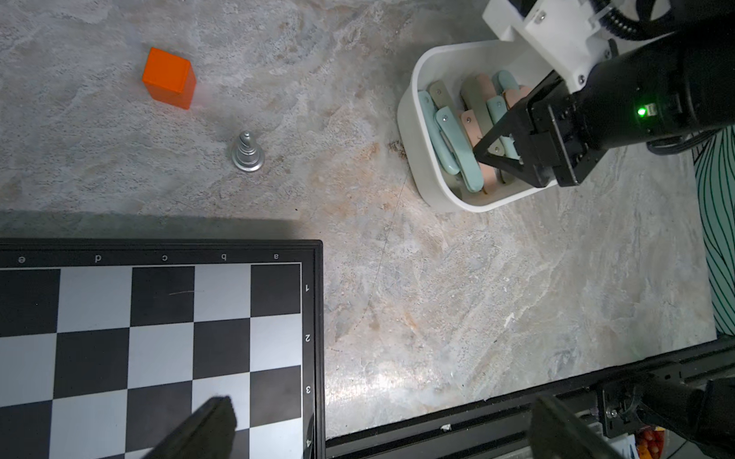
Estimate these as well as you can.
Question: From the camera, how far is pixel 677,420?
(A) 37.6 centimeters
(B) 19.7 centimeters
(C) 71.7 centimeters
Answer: (A)

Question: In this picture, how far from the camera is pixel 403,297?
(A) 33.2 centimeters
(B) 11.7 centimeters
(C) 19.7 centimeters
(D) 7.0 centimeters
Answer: (A)

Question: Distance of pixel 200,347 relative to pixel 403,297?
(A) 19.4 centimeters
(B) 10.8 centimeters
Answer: (A)

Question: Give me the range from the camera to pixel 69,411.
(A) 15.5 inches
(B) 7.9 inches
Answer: (B)

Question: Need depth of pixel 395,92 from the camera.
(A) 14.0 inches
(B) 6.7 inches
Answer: (A)

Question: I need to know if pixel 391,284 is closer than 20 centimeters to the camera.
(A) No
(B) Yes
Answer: (A)

